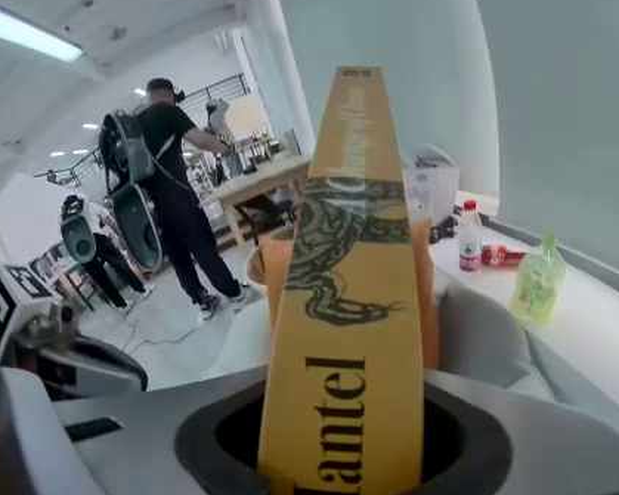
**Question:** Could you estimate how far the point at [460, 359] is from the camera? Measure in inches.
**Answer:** Around 14.9 inches

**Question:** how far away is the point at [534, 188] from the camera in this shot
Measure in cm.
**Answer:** Around 37.3 centimeters

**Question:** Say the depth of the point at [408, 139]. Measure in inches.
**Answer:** Around 32.5 inches

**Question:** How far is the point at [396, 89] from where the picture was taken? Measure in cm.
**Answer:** Around 74.0 centimeters

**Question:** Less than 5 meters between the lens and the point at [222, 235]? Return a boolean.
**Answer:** True

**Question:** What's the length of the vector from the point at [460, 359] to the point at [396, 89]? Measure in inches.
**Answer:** Around 37.3 inches

